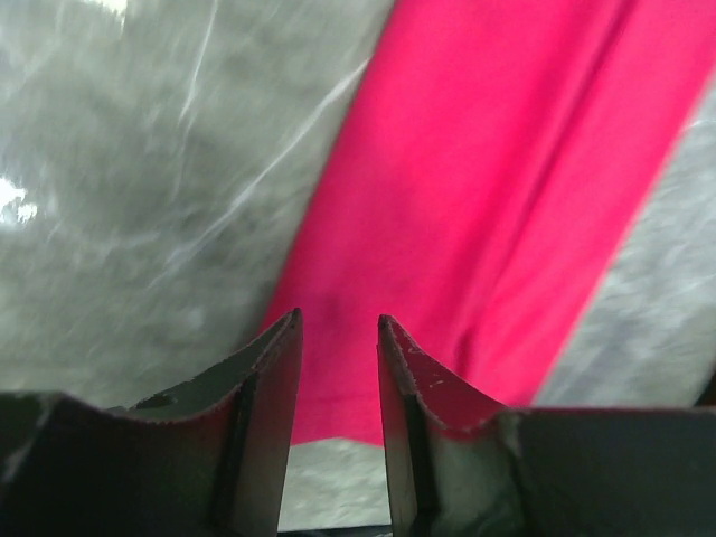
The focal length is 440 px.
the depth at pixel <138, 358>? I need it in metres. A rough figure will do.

0.15

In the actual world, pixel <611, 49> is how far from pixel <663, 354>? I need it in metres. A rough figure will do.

0.32

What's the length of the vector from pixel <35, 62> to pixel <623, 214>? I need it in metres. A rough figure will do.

0.31

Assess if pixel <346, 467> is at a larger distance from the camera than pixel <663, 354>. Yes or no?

no

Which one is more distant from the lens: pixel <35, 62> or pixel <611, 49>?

pixel <611, 49>

